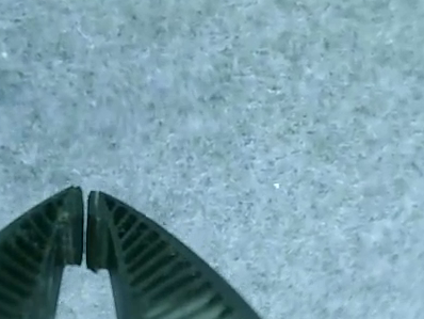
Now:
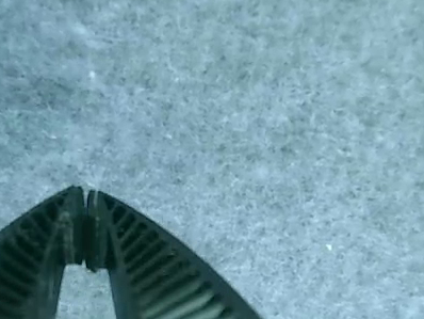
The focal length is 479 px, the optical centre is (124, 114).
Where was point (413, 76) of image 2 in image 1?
[331, 4]
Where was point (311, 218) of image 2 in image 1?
[254, 160]
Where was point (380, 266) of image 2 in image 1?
[334, 196]
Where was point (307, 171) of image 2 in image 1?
[241, 115]
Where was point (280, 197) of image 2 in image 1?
[219, 145]
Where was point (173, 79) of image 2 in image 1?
[89, 46]
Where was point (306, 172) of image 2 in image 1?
[240, 116]
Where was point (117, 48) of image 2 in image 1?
[27, 25]
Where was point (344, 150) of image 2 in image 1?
[274, 89]
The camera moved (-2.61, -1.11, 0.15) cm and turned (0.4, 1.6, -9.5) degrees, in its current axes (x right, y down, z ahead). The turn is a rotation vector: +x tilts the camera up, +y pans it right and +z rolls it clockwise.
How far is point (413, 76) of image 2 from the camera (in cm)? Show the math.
In image 1: (331, 4)
Lens distortion: small
With the camera's turn undone = (331, 4) rotated by (-0.4, -1.6, 9.5) degrees = (330, 43)
Parallax in x = 330 - 413 = -83 px
Pixels from centre = 330 - 124 = 206 px
Depth = (focal length · move right - pixels from centre · move ahead) / parallax = (479 · (-2.61) - 206 · 0.15) / (-83) = (-1250.19 - 30.9) / (-83) = -1281.09 / (-83) = 15.4 cm
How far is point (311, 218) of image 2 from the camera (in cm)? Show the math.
In image 1: (254, 160)
Lens distortion: small
With the camera's turn undone = (254, 160) rotated by (-0.4, -1.6, 9.5) degrees = (230, 183)
Parallax in x = 230 - 311 = -81 px
Pixels from centre = 230 - 124 = 106 px
Depth = (focal length · move right - pixels from centre · move ahead) / parallax = (479 · (-2.61) - 106 · 0.15) / (-81) = (-1250.19 - 15.9) / (-81) = -1266.09 / (-81) = 15.6 cm
